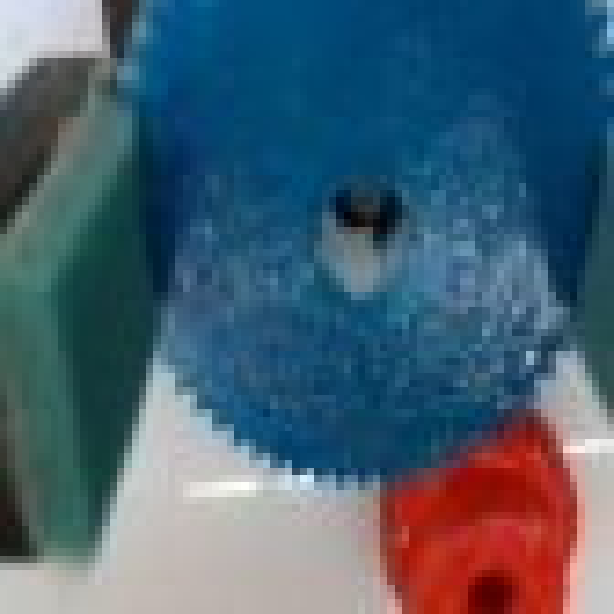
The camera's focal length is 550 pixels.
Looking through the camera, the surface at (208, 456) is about 0.339 metres away.
